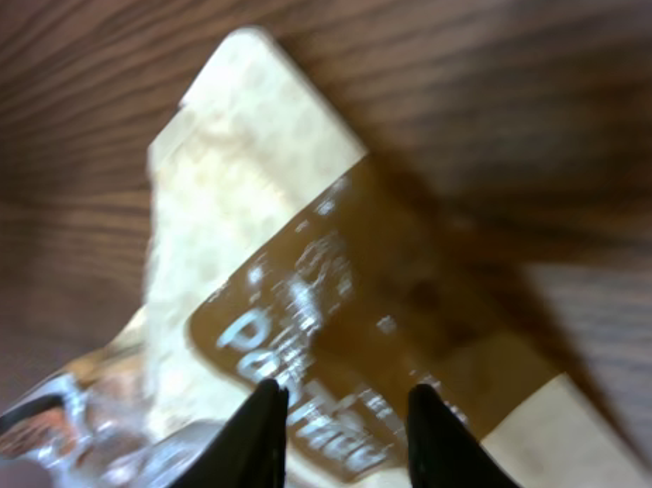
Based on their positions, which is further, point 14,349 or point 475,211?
point 14,349

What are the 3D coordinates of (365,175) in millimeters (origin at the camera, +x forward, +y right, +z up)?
(105, 9, 16)

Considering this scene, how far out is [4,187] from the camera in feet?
0.75

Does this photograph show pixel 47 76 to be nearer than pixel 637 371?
No

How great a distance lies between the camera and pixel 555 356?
0.11 metres

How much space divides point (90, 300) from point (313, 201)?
6.33 inches

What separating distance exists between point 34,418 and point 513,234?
0.672 feet

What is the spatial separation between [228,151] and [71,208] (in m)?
0.13

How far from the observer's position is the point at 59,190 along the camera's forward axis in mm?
205

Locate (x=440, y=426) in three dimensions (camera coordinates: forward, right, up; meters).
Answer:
(0.072, 0.018, -0.029)

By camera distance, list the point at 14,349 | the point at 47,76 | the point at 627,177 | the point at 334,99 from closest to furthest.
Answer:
the point at 627,177, the point at 334,99, the point at 47,76, the point at 14,349

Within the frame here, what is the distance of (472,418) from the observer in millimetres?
108

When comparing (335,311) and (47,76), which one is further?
(47,76)

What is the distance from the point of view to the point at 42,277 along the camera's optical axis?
23.8cm

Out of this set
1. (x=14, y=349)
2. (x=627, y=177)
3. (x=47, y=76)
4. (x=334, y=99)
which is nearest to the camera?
(x=627, y=177)

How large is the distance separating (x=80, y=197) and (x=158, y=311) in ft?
0.33

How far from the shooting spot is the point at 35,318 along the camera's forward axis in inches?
10.06

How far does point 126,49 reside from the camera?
6.24 inches

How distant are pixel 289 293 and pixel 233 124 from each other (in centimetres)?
4.3

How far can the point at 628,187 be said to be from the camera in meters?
0.09

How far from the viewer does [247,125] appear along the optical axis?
111mm

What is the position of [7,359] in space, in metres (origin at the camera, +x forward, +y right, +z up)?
(0.292, -0.193, -0.070)

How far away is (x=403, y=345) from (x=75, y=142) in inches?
6.20
